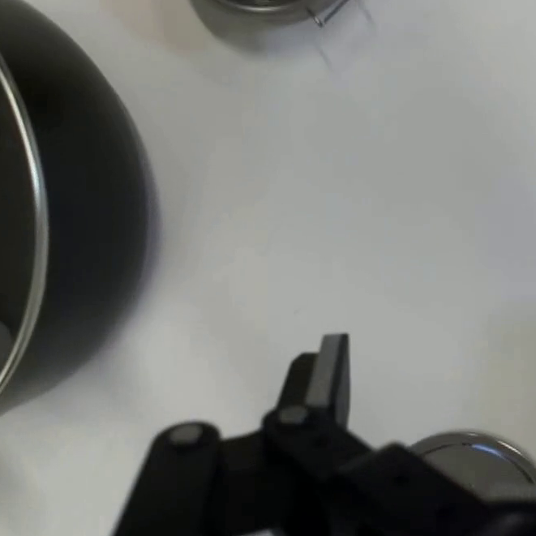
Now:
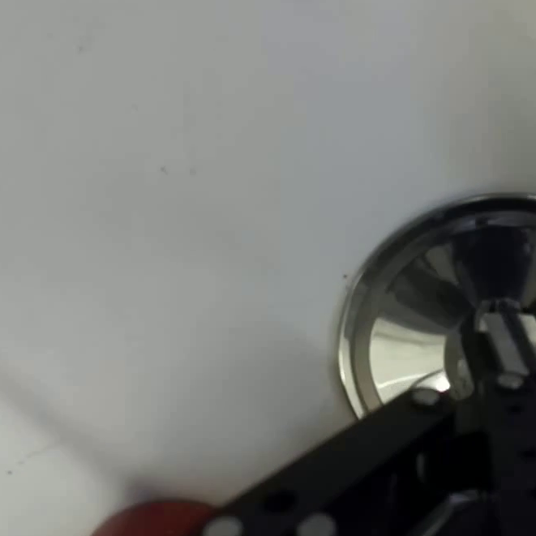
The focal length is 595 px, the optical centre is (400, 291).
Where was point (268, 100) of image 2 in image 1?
[389, 360]
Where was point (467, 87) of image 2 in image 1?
[486, 382]
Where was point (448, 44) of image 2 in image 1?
[482, 361]
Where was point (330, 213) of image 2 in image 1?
[404, 420]
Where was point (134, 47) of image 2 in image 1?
[332, 319]
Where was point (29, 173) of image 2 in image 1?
[259, 359]
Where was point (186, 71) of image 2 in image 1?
[353, 336]
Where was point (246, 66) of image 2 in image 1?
[383, 342]
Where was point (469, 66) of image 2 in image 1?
[489, 373]
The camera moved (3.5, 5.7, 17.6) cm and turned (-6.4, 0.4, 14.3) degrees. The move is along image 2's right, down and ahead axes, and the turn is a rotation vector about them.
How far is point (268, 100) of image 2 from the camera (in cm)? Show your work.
Same point in image 1: (389, 360)
Lens distortion: small
Corrected for the turn = (389, 360) rotated by (6.4, -0.4, -14.3) degrees = (394, 295)
Shift in y = 295 − 100 = 195 px
Pixels from centre = 295 − 291 = 4 px
Depth = (focal length × move down − pixels from centre × move ahead) / shift = (595 × 5.7 − 4 × 17.6) / 195 = (3391.5 − 70.4) / 195 = 3321.1 / 195 = 17.0 cm
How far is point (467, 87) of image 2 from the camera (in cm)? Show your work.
Same point in image 1: (486, 382)
Lens distortion: small
Corrected for the turn = (486, 382) rotated by (6.4, -0.4, -14.3) degrees = (492, 292)
Shift in y = 292 − 87 = 205 px
Pixels from centre = 292 − 291 = 1 px
Depth = (focal length × move down − pixels from centre × move ahead) / shift = (595 × 5.7 − 1 × 17.6) / 205 = (3391.5 − 17.6) / 205 = 3373.9 / 205 = 16.5 cm
